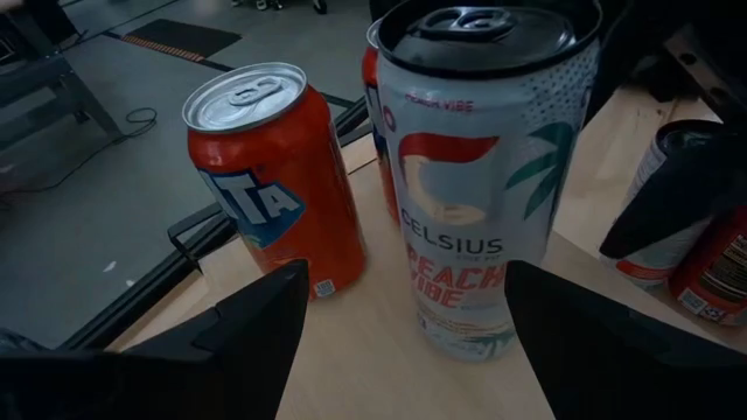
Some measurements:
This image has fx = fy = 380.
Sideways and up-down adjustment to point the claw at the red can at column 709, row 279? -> 25.1 centimeters to the right and 9.4 centimeters down
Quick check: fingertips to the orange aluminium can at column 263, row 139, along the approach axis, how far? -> 5.4 centimeters
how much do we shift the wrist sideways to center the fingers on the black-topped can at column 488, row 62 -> 1.6 centimeters to the right
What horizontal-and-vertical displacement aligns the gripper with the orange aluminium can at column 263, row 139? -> 5.5 centimeters to the left and 3.2 centimeters up
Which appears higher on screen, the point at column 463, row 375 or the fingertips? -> the fingertips
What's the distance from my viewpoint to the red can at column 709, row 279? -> 29.4 centimeters
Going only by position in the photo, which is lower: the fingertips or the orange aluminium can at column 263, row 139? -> the fingertips
